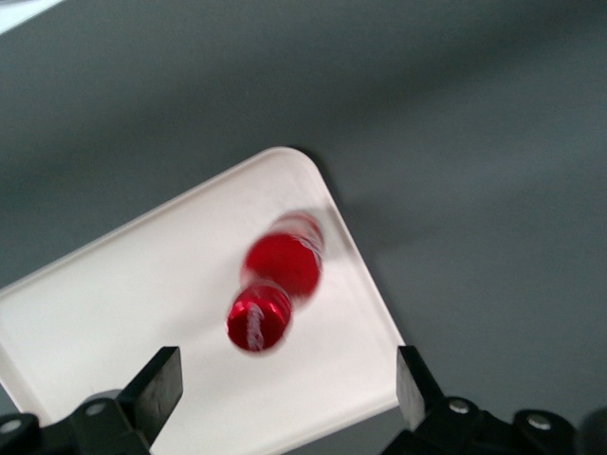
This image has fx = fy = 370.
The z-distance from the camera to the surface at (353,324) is 0.338 m.
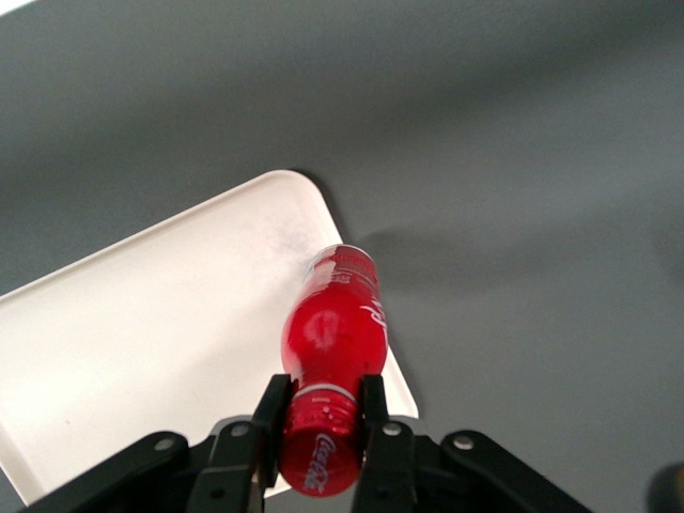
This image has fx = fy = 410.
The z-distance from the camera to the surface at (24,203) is 0.333 m.
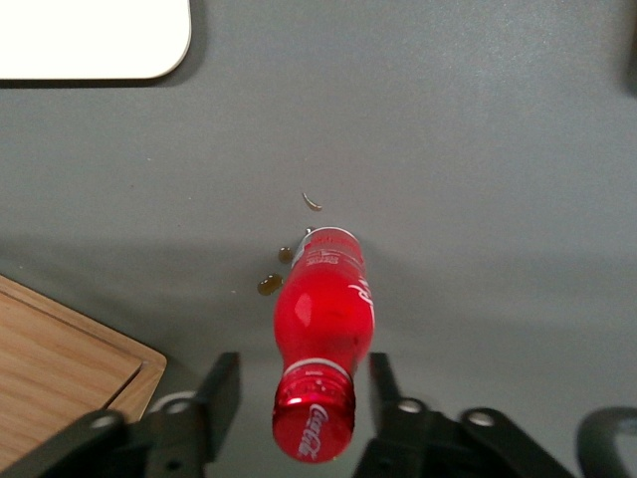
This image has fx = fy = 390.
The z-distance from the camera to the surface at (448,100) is 0.268 m.
